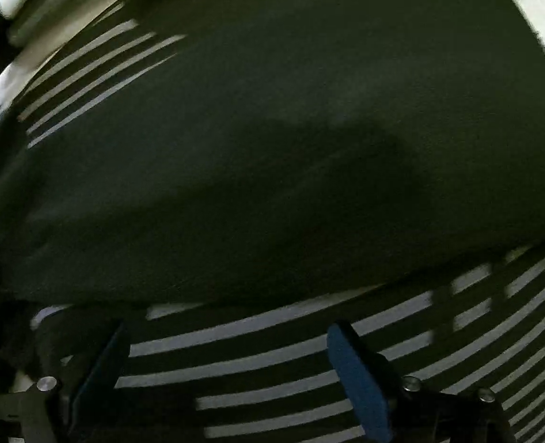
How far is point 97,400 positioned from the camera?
69 millimetres

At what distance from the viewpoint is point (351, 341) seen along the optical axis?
95mm

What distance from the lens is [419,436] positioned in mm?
50

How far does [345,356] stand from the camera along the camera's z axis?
0.312ft

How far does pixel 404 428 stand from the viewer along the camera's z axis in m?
0.055

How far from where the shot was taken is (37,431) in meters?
0.037

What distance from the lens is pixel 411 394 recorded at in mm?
66

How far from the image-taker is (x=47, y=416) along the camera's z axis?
42 mm

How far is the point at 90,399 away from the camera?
0.209ft
